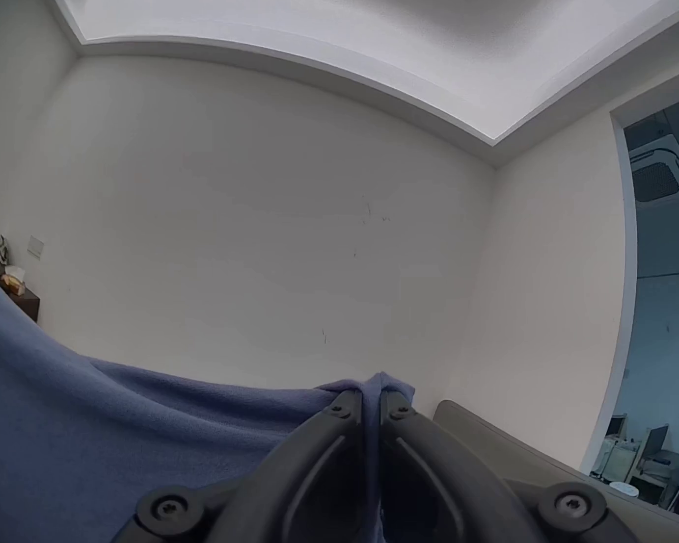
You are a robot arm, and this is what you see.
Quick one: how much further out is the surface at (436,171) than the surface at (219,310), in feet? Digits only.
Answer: 0.8
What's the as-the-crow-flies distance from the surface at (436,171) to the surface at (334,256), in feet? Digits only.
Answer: 2.4
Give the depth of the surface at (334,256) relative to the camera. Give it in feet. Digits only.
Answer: 4.2
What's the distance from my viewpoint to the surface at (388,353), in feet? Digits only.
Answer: 4.1
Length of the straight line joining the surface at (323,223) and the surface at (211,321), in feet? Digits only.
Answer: 2.2
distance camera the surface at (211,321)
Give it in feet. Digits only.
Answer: 3.8
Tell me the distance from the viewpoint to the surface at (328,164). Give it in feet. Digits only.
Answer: 4.3
